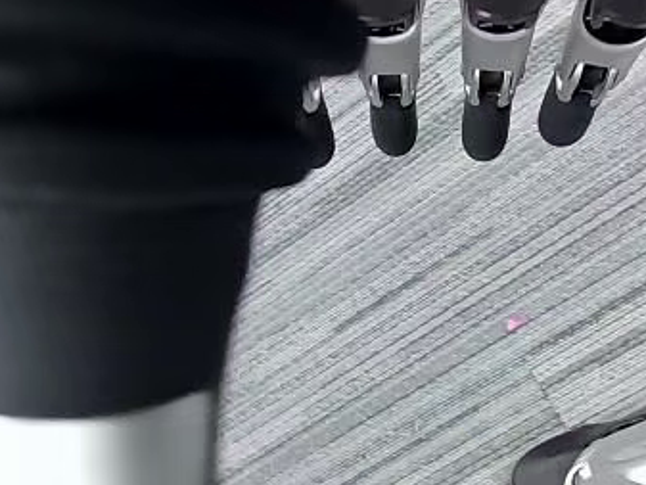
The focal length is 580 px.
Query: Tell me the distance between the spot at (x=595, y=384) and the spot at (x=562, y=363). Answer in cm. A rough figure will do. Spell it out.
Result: Four centimetres.
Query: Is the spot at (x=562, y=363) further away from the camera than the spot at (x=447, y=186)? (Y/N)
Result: N.
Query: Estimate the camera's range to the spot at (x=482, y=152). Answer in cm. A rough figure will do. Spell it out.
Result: Nineteen centimetres.
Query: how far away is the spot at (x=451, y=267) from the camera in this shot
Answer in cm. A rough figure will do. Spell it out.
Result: Sixty-one centimetres.
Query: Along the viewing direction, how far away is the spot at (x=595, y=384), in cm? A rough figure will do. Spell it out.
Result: Fifty-three centimetres.
